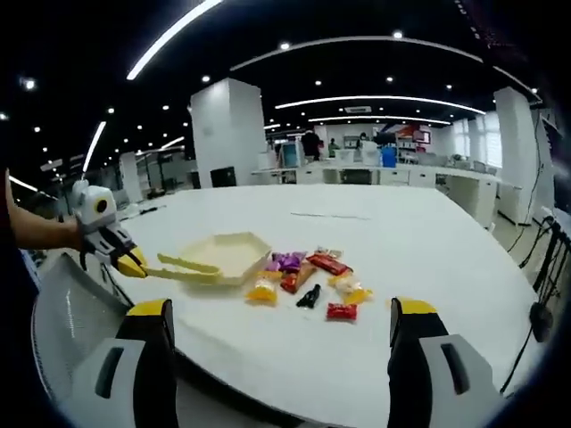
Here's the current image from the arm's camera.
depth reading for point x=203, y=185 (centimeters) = 339.1
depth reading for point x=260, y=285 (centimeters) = 30.3
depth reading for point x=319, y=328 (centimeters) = 22.3
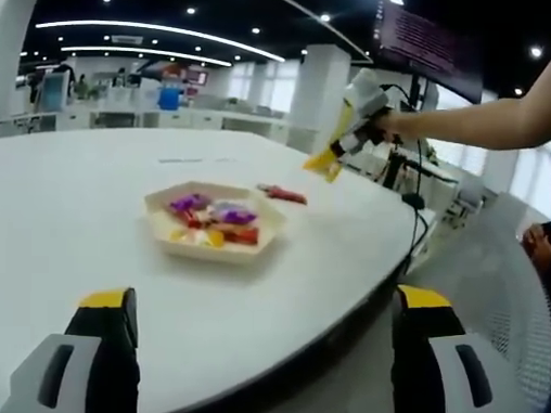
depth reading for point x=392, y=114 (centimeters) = 34.6
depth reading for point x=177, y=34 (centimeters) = 399.1
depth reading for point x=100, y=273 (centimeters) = 19.0
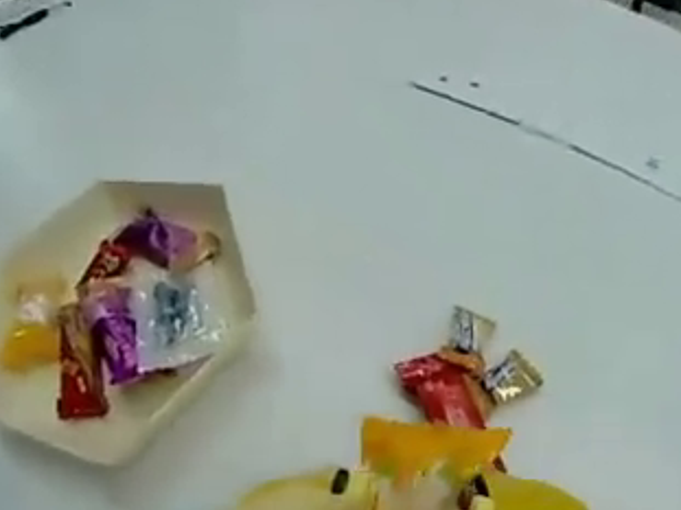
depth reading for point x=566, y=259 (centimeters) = 29.3
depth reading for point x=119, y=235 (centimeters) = 30.4
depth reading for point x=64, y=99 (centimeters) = 50.8
